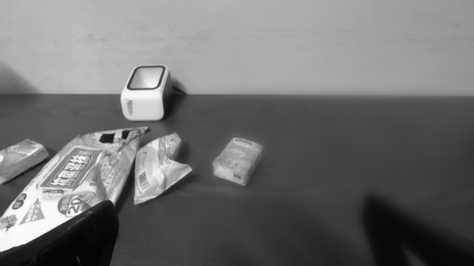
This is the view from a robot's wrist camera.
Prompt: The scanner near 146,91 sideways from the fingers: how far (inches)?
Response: 7.1 left

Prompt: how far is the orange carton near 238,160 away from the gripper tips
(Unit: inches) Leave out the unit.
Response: 9.4

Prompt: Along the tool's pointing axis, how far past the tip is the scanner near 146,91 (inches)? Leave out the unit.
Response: 15.6

